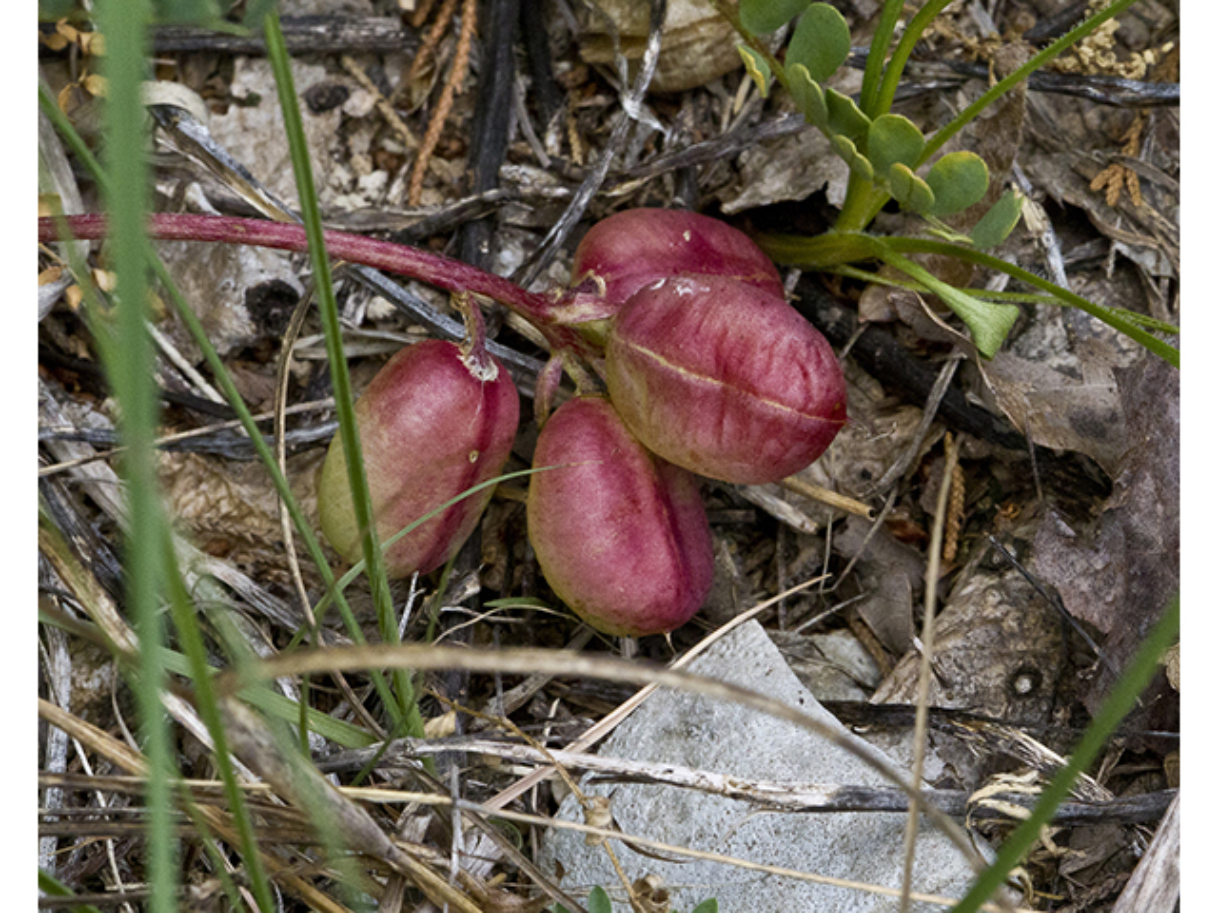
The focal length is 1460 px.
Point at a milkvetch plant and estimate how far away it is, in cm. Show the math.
Pixel: (640, 438)
Endpoints: (40, 233), (840, 427)
Span in the image = sqrt((840 - 40)^2 + (427 - 233)^2) = 823 px
Actual span ≈ 7.1 cm
Depth = focal length * actual span / span in the image = 1460 * 7.1 / 823 = 12.6 cm
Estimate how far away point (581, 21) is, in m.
0.150
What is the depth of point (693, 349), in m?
0.121
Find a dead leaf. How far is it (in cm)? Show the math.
Pixel: (1129, 524)
Endpoints: (1099, 691), (1163, 364)
Span in the image = sqrt((1163 - 1099)^2 + (691 - 364)^2) = 333 px
Actual span ≈ 3.0 cm
Depth = focal length * actual span / span in the image = 1460 * 3.0 / 333 = 13.2 cm
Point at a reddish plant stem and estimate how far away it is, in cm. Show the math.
Pixel: (343, 252)
Endpoints: (42, 217), (564, 309)
Span in the image = sqrt((564 - 42)^2 + (309 - 217)^2) = 530 px
Actual span ≈ 4.6 cm
Depth = focal length * actual span / span in the image = 1460 * 4.6 / 530 = 12.7 cm
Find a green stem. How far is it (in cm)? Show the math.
Pixel: (895, 244)
Endpoints: (762, 236), (1177, 350)
Span in the image = sqrt((1177 - 762)^2 + (350 - 236)^2) = 430 px
Actual span ≈ 4.1 cm
Depth = focal length * actual span / span in the image = 1460 * 4.1 / 430 = 13.9 cm
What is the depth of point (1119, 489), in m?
0.132
